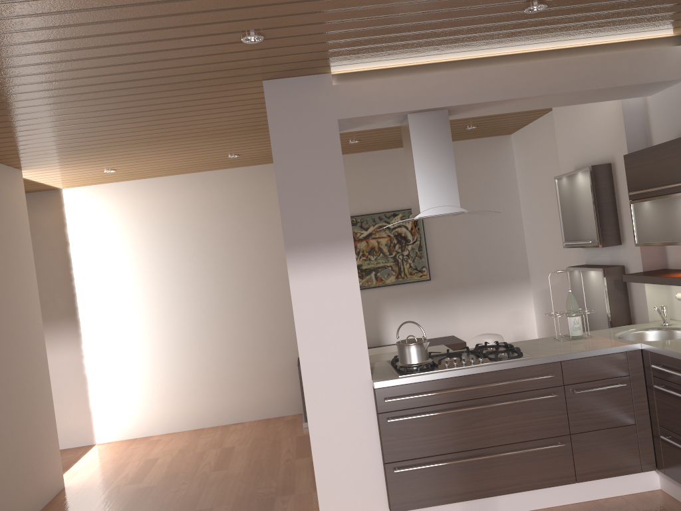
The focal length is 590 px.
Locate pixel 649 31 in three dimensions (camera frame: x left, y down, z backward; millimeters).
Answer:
(-1797, -1302, -3431)

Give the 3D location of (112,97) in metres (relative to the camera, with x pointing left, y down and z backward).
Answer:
(1.29, -0.89, -3.33)

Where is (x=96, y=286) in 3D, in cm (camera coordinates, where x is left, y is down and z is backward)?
(256, 32, -619)

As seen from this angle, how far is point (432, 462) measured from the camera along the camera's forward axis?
3.37 metres

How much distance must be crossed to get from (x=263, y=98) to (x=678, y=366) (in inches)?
112

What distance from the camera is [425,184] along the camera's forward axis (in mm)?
3530

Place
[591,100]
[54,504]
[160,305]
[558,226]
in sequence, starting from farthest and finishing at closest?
[160,305], [558,226], [54,504], [591,100]

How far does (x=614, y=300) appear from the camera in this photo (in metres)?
4.28

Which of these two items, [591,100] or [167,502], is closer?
[591,100]

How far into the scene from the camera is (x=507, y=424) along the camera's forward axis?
3.40 metres

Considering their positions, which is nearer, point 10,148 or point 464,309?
point 10,148

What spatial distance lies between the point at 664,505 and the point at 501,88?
2.56 metres

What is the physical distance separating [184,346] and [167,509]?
2.24m

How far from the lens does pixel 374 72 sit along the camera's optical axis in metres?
3.47

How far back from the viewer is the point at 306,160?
3.41m

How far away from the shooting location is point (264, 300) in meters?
6.31

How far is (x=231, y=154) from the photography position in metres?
5.48

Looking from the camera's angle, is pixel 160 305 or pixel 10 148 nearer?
pixel 10 148

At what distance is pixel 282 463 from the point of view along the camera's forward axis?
486 cm

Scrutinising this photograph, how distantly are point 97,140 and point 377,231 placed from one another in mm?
3063

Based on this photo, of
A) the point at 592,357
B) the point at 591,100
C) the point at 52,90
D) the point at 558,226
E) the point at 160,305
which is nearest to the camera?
the point at 52,90

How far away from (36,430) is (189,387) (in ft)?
5.94

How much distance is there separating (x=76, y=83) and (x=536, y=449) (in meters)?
3.20
